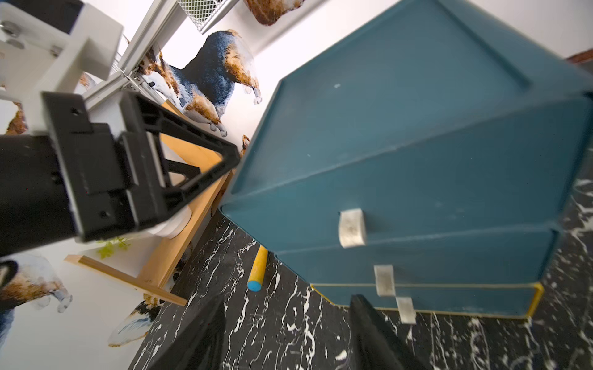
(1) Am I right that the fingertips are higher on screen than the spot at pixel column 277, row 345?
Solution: Yes.
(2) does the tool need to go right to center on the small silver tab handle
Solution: Yes.
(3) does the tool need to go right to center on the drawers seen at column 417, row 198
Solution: Yes.
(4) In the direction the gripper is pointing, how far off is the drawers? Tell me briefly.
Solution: About 3.7 centimetres along the axis.
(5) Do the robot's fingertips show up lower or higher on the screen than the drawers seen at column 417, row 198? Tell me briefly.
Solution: The robot's fingertips are lower in the picture.
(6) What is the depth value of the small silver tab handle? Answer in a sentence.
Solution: The small silver tab handle sits about 12.2 centimetres away.
